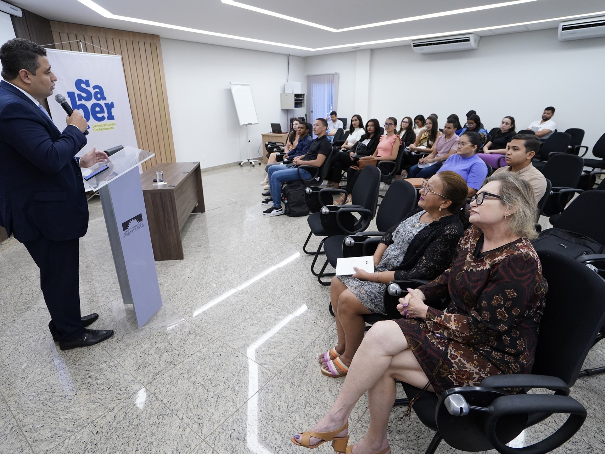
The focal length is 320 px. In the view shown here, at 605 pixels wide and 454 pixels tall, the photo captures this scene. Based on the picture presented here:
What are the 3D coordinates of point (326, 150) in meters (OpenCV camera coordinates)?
(0.34, -1.07, 4.53)

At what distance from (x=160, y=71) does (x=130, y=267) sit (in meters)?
5.85

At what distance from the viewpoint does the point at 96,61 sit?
5.02 meters

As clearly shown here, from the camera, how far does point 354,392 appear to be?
138 cm

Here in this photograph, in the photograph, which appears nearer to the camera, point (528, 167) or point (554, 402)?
point (554, 402)

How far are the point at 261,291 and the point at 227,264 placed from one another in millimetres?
653

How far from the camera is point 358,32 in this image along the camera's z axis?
6711 millimetres

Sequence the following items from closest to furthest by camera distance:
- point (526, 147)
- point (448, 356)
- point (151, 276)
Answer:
1. point (448, 356)
2. point (151, 276)
3. point (526, 147)

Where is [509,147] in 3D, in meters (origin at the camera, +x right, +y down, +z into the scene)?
(1.79, -0.69, 2.87)

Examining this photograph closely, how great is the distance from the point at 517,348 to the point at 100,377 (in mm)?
2122

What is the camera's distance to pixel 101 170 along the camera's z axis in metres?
1.81

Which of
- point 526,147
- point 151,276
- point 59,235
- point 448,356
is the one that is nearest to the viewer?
point 448,356

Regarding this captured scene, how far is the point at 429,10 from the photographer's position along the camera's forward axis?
5.12 metres

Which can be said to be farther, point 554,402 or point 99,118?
point 99,118

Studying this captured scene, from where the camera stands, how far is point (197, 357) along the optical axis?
2.02 metres

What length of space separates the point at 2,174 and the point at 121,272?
2.77 feet

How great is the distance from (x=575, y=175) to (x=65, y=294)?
462 cm

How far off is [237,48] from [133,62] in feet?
9.42

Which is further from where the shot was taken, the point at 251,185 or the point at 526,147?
the point at 251,185

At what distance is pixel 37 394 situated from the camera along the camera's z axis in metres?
1.73

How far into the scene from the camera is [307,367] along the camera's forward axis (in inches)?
76.9

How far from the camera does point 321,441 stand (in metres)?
1.42

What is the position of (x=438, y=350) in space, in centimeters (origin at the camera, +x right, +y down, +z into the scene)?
(54, 49, 130)
